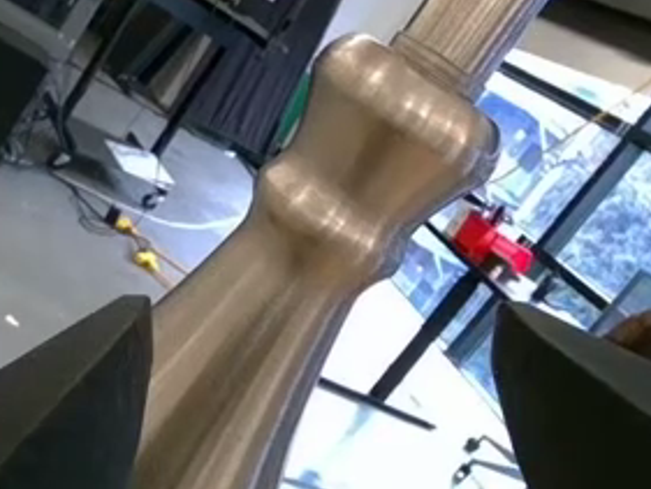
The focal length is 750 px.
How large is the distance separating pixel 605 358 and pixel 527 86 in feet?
15.162

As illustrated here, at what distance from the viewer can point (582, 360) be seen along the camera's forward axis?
0.290 ft

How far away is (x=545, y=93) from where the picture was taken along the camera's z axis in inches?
172.98

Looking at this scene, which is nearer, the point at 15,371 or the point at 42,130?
the point at 15,371

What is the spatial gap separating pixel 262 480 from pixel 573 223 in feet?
13.824

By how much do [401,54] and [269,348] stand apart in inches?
2.37

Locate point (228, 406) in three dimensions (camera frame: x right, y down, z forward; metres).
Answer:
(-0.019, 0.031, 0.144)

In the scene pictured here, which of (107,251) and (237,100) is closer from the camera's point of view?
(107,251)

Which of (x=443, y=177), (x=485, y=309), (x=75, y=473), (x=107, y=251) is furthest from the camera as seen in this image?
(x=485, y=309)

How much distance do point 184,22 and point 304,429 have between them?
1884 millimetres

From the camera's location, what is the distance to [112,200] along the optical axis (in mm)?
3089

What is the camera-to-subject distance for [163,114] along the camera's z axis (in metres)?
3.657

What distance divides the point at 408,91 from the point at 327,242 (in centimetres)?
3.1

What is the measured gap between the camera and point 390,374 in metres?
3.262

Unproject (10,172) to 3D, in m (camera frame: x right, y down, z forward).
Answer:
(-1.190, -0.270, 2.710)

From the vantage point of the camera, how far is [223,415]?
0.473 ft

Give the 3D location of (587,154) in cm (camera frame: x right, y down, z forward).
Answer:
(139.6, -49.5, 418.1)

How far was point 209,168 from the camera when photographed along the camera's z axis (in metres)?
4.474

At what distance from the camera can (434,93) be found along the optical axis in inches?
5.29

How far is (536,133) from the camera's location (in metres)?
4.345

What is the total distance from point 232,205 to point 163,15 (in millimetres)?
1180

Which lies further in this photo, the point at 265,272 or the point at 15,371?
the point at 265,272

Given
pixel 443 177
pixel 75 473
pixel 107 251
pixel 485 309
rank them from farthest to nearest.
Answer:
pixel 485 309, pixel 107 251, pixel 443 177, pixel 75 473
